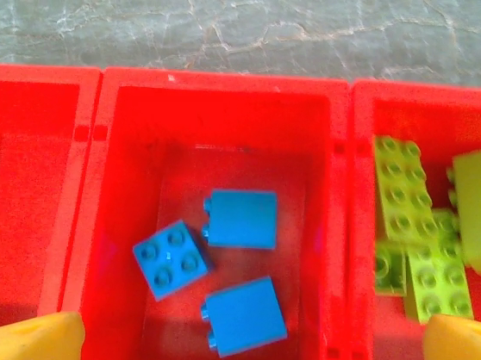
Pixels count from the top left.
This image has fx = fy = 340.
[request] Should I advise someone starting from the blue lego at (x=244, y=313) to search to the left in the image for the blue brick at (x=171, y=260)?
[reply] Yes
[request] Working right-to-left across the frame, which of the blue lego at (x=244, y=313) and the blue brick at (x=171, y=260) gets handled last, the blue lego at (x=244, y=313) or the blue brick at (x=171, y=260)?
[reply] The blue brick
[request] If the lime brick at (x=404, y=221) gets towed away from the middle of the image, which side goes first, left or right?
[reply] Right
